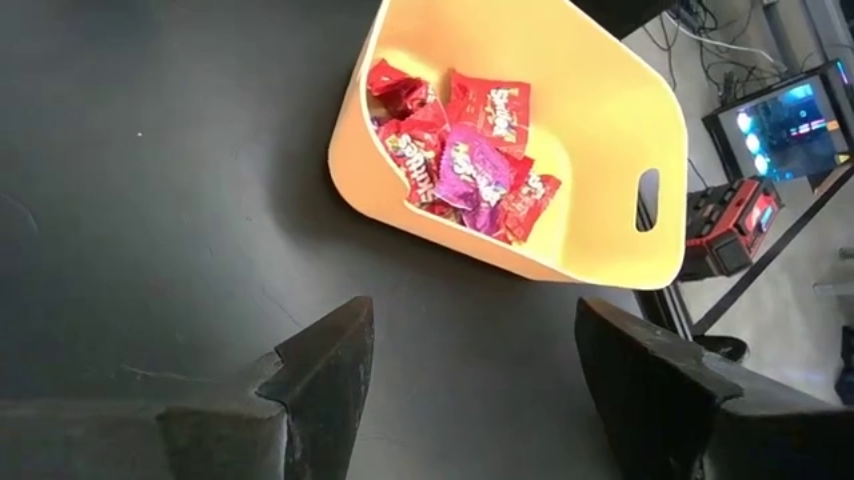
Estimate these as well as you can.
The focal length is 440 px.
### Suppose the yellow plastic bin at (609, 135) gets flicked horizontally so it crosses the whole picture before leaving. Does it go right or left?
Left

### The yellow plastic bin at (609, 135) would linger in the frame longest under a pan in which direction, left or right?
Right

